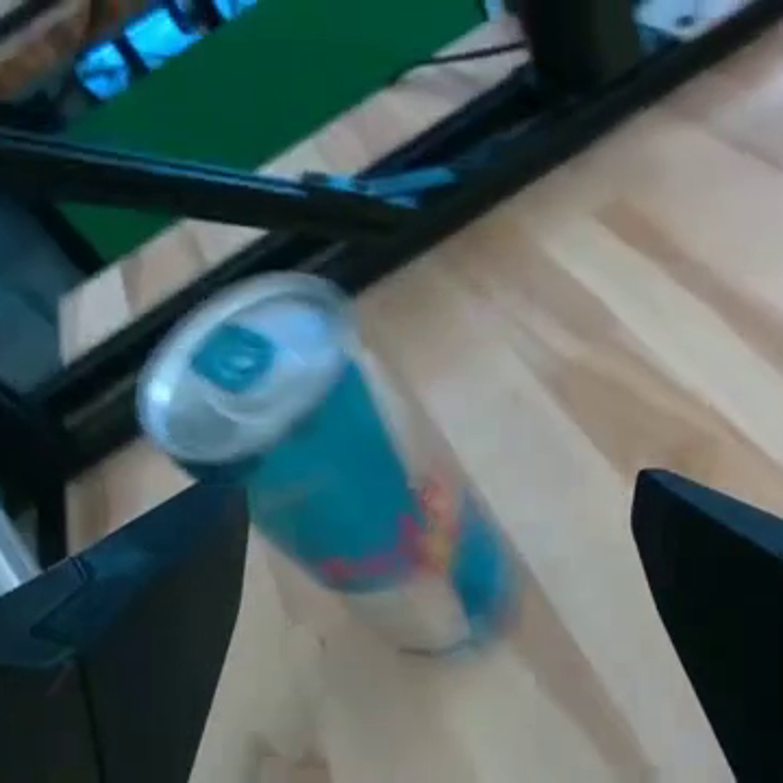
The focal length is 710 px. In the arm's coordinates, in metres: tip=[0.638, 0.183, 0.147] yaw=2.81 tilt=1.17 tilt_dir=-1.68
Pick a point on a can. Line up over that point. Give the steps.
Can: at (277, 409)
Going straight down, the gripper lands at: (653, 754)
Error right in the image ≈ -0.039 m
Error up in the image ≈ 0.036 m
Image right, in the arm's axes = (cos(yaw), sin(yaw)) = (cos(2.81), sin(2.81)) = (-0.946, 0.326)
Image up, in the arm's axes = (-sin(yaw), cos(yaw)) = (-0.326, -0.946)
Move = error right × image right + error up × image up = -0.039 × (-0.946, 0.326) + 0.036 × (-0.326, -0.946) = (0.025, -0.047) m
Target = tip + move = (0.638, 0.183) + (0.025, -0.047) = (0.663, 0.136) m
Length of the move = √(0.025² + (-0.047)²) = 0.053 m
Already lined up (within 0.02 m)? 0.053 ≥ 0.02, so no
